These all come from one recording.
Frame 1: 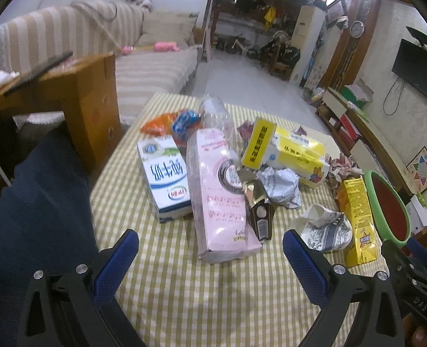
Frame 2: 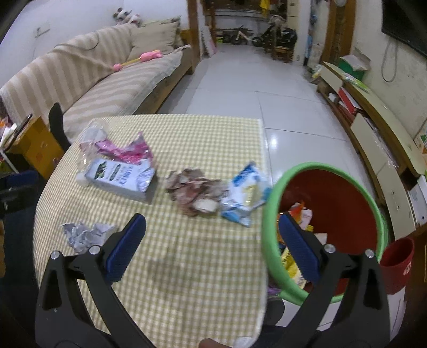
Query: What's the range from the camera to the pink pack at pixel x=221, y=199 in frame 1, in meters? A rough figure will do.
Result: roughly 0.17 meters
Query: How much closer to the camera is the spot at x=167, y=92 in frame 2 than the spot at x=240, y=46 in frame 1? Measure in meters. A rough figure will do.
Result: 2.36 meters
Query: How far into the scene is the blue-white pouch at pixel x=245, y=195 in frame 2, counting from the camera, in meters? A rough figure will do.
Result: roughly 0.22 meters
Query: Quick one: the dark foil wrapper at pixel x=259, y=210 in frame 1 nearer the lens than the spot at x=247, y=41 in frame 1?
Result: yes
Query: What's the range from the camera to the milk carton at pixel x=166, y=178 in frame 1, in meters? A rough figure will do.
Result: roughly 0.20 meters
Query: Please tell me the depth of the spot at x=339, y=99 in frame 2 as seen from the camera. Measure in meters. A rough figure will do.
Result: roughly 1.07 meters
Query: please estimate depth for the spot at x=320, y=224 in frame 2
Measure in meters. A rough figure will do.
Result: roughly 0.33 meters
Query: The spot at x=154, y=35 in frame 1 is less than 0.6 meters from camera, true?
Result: no
